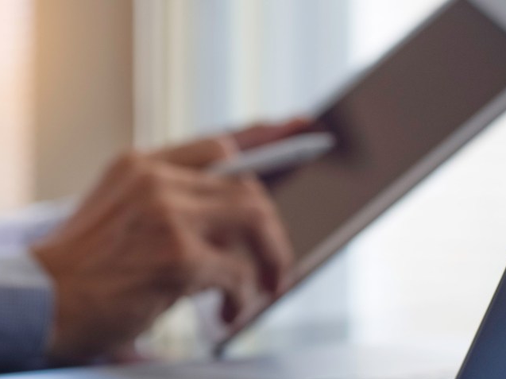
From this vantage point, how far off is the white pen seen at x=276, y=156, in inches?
43.7 in
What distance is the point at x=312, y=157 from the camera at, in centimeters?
113.0 cm
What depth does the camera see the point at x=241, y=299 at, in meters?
1.116 m
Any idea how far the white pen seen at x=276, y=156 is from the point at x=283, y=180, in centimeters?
5.2 cm
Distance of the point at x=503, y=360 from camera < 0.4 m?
nope
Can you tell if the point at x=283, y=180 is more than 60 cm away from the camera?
yep
